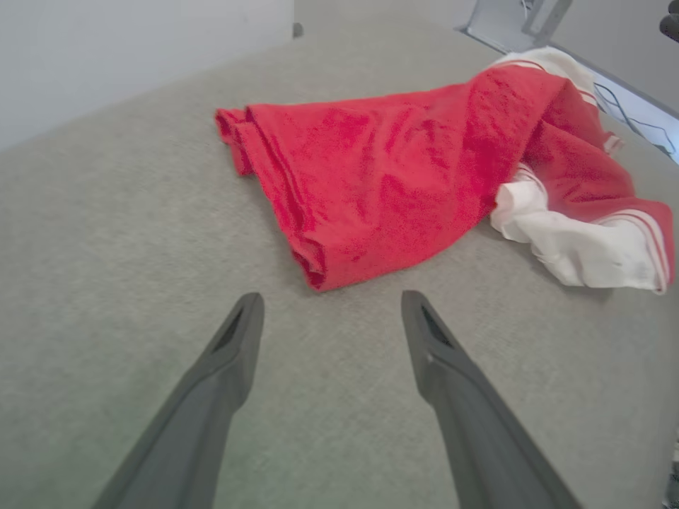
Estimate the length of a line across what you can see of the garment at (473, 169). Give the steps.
True size ≈ 28.1 cm
Edges: (236, 168), (623, 170)
Size in pixels = √((623 - 236)² + (170 - 168)²) = 387 px
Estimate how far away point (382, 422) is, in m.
0.169
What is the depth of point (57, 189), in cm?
21.0
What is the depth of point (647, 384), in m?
0.231
